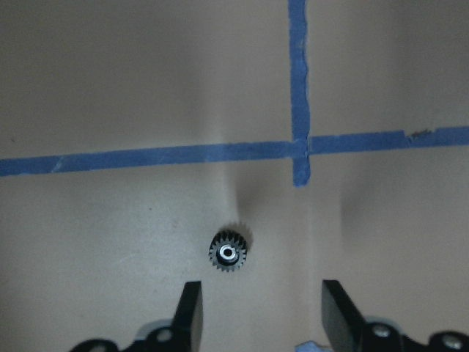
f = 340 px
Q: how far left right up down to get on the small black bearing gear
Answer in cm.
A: 1.6 centimetres to the left, 1.4 centimetres up
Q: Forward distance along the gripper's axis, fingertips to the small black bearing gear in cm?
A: 3.7 centimetres
